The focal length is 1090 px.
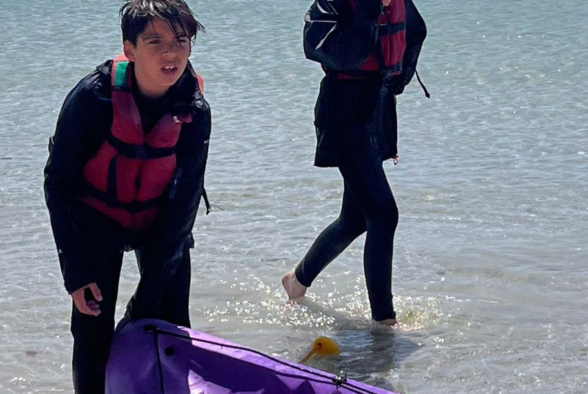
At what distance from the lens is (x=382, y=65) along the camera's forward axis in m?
4.35

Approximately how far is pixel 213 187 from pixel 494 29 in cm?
768

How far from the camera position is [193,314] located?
4935mm

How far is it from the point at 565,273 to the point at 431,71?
18.9 ft

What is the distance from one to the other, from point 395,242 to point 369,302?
98 centimetres

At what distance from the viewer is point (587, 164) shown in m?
7.20

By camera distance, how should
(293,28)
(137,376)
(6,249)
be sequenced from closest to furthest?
(137,376)
(6,249)
(293,28)

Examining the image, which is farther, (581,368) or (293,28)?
(293,28)

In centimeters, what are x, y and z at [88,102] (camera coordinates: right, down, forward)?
(-60, -27, 311)

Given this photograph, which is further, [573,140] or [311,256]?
[573,140]

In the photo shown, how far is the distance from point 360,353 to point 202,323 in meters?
0.75

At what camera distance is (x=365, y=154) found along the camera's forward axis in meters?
4.41

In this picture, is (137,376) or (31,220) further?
(31,220)

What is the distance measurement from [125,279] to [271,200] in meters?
1.37

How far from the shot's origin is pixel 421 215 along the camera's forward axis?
6284mm

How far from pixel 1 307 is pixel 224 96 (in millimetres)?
5005

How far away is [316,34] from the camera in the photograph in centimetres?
425

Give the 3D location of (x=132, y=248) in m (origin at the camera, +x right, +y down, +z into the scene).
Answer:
(-0.51, 0.16, 3.42)

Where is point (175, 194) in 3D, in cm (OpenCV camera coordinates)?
(-36, -1, 330)

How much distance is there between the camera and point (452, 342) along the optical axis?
4.65 metres

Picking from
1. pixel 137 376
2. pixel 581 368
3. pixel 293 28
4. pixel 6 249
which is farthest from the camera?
pixel 293 28

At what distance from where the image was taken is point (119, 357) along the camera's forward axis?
3.34m

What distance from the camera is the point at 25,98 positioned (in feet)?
32.3
